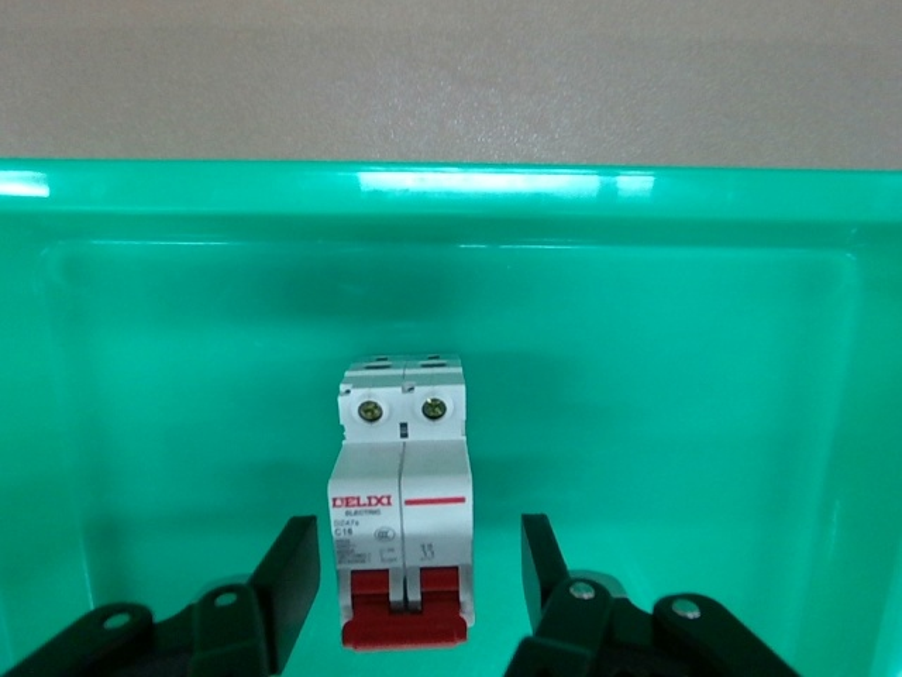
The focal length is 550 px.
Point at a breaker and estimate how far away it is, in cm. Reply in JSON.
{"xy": [402, 483], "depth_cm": 14.2}
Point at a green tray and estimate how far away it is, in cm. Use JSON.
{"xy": [678, 337], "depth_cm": 19.2}
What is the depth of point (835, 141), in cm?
17.7
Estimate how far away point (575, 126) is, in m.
0.174
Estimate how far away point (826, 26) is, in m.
0.168
